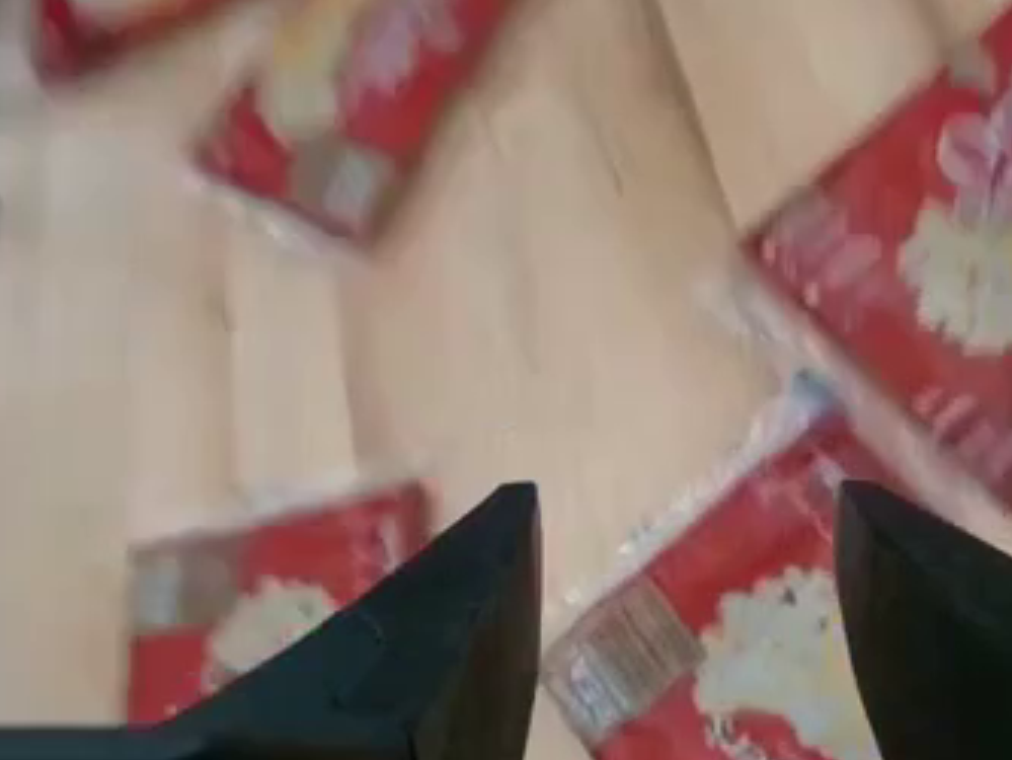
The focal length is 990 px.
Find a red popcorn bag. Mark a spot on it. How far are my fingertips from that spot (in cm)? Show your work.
Where the fingertips would meet: at (702, 517), depth ≈ 10.9 cm
Red popcorn bag: at (238, 588), depth ≈ 29.8 cm
Ahead = object depth - fingertip depth = 29.8 - 10.9 = 18.9 cm
Right of the fingertips ≈ -12.2 cm
Down from the fingertips ≈ 5.4 cm
Distance = √(ahead² + right² + down²) = √(18.9² + (-12.2)² + 5.4²) = 23.1 cm
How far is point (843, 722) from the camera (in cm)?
22.6
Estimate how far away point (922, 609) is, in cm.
8.4
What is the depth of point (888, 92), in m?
0.294
